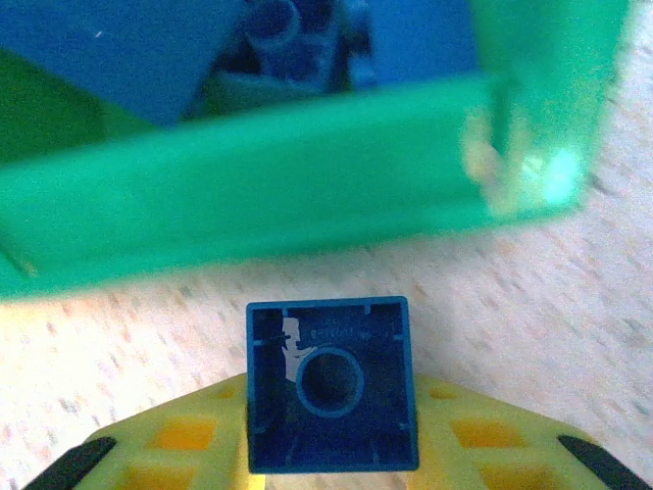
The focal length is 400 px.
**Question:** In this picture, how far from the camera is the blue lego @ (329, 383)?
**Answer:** Approx. 8.8 cm

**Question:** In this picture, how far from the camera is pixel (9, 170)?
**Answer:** Approx. 6.8 cm

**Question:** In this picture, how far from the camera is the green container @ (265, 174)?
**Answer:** Approx. 6.6 cm

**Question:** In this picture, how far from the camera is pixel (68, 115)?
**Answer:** Approx. 10.2 cm

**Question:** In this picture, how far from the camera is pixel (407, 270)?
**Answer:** Approx. 10.1 cm

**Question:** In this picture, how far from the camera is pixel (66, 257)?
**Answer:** Approx. 7.4 cm

